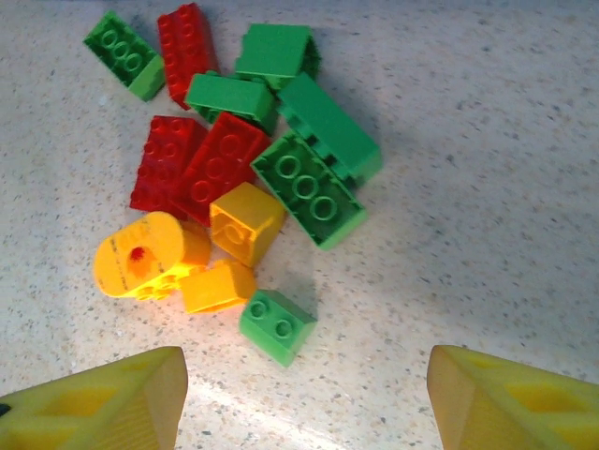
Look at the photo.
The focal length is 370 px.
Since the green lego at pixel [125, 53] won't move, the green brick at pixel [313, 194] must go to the left in the image to meet it.
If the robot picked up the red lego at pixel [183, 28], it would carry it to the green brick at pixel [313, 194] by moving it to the right in the frame.
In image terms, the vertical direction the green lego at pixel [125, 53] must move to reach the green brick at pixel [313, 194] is down.
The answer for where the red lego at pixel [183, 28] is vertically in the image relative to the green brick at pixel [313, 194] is up.
